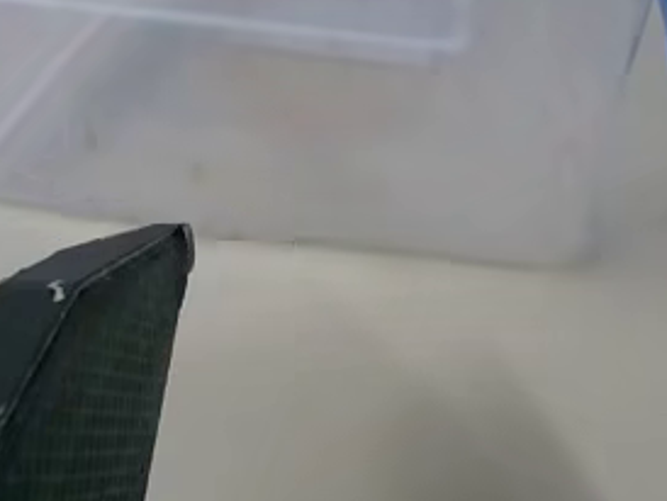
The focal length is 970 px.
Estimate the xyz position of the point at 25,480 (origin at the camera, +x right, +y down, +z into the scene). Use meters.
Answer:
(-0.021, 0.016, 0.069)

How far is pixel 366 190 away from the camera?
7.01 inches

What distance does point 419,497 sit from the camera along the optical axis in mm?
131

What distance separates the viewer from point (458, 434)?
0.460ft

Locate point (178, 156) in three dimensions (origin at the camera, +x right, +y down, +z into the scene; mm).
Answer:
(-29, -18, 187)

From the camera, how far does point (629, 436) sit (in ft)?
0.457

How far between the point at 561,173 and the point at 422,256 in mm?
29

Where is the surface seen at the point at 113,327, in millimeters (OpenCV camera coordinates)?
(-19, 6, 85)

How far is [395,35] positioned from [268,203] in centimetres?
5.2

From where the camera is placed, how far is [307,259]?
17.1cm

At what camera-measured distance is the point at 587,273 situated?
0.167 metres

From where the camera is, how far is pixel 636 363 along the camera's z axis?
150 mm

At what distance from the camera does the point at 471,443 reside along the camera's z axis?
0.456 feet

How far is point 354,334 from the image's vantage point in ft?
0.513

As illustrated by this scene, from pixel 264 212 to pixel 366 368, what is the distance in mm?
43

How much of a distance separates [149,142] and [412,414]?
79 mm
